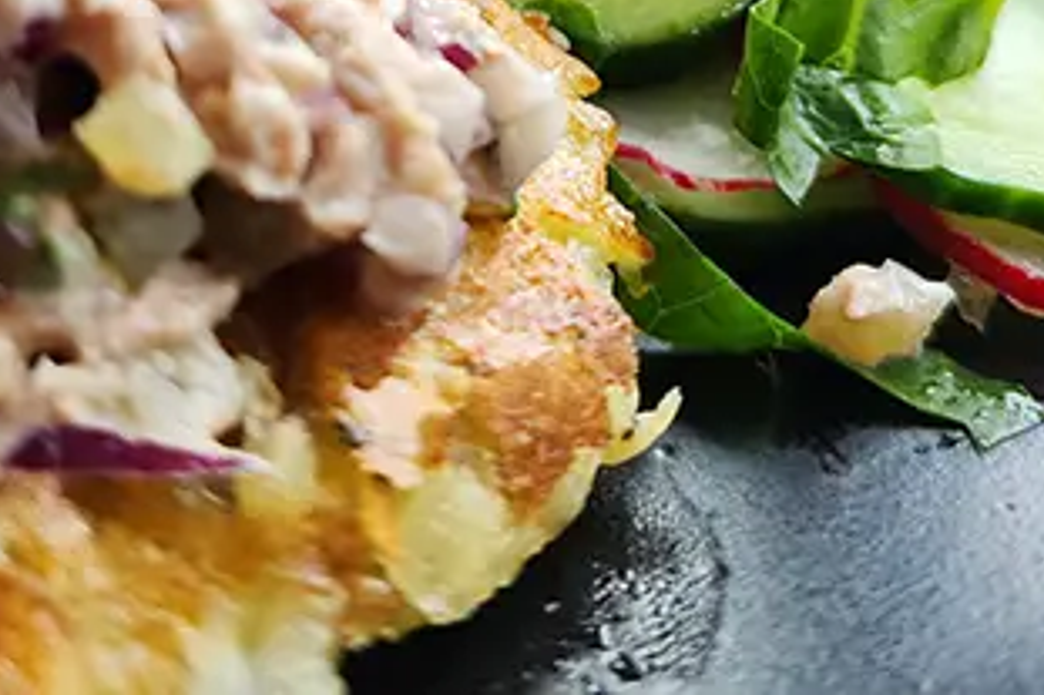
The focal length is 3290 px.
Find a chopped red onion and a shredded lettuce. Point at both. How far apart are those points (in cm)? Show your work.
Chopped red onion: at (115, 454), depth: about 25.9 cm
Shredded lettuce: at (750, 327), depth: about 30.5 cm
Difference in the image plane: about 5.5 cm
Depth difference = 30.5 - 25.9 = 4.6 cm
Straight-line distance = sqrt(difference in the image plane^2 + depth difference^2) = sqrt(5.5^2 + 4.6^2) = 7.2 cm
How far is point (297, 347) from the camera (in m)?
0.278
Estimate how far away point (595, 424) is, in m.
0.281
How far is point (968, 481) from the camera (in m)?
0.292
